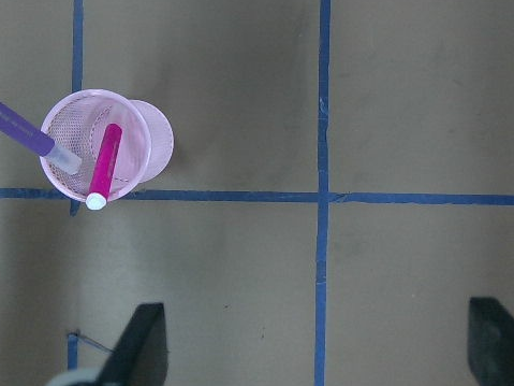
Question: What is the Euclidean distance from the gripper fingertips to the pink pen?
A) 18.0 centimetres B) 27.2 centimetres
Answer: B)

